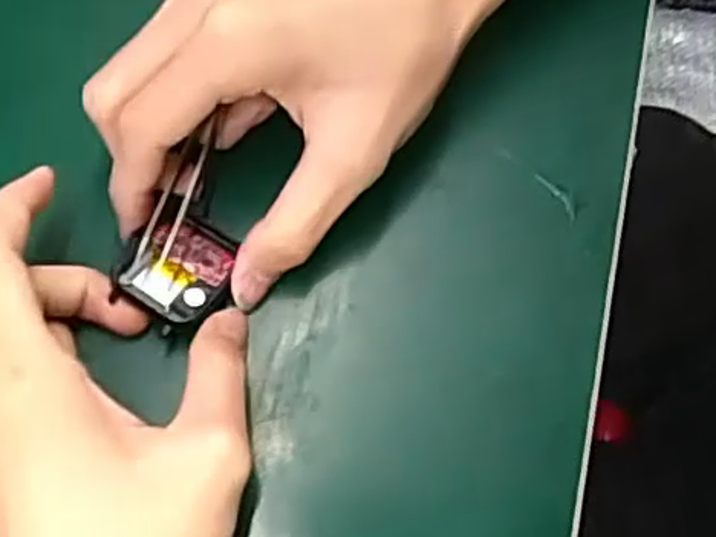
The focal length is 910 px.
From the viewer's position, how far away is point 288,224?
12.43 inches

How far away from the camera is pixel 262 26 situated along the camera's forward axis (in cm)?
29.4

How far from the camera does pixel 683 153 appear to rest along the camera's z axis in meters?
0.56

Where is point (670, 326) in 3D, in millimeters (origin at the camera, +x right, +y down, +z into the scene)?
(178, 33, 519)

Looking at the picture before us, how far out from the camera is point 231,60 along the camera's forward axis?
0.29 meters

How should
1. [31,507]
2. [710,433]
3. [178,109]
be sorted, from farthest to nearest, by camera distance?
[710,433] > [178,109] > [31,507]

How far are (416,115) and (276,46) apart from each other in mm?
56

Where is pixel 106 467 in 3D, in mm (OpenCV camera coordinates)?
(-72, 57, 256)

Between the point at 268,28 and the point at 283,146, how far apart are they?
7.7 centimetres

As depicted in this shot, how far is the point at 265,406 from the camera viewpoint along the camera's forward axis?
322 mm

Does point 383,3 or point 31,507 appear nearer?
point 31,507

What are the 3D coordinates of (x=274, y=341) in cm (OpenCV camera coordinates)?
(-3.1, 2.7, 33.4)

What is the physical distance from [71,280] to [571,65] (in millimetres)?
218

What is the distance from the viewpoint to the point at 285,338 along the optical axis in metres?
0.34

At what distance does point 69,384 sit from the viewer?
25.9 centimetres

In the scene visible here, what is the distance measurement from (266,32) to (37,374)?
12.9 cm

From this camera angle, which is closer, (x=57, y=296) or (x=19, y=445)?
(x=19, y=445)

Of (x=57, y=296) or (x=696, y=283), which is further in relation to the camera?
(x=696, y=283)

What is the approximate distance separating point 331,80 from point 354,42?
1.5 cm

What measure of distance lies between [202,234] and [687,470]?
1.040 feet

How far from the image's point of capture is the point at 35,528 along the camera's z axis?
0.25m

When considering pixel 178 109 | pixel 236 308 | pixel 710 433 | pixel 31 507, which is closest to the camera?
pixel 31 507

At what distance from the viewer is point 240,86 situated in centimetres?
29.5
